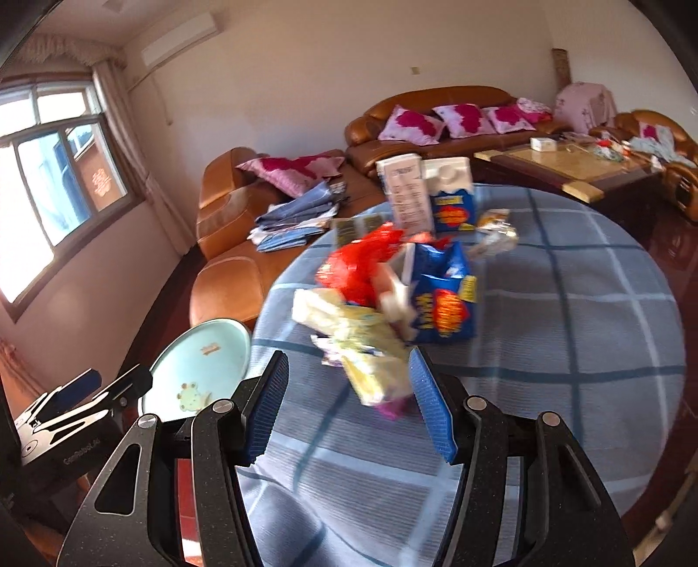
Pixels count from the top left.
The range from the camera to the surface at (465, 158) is 0.34 meters.
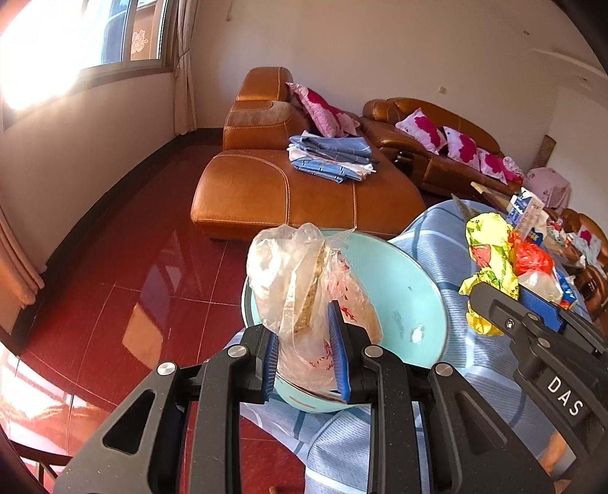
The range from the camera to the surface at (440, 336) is 0.20 meters.
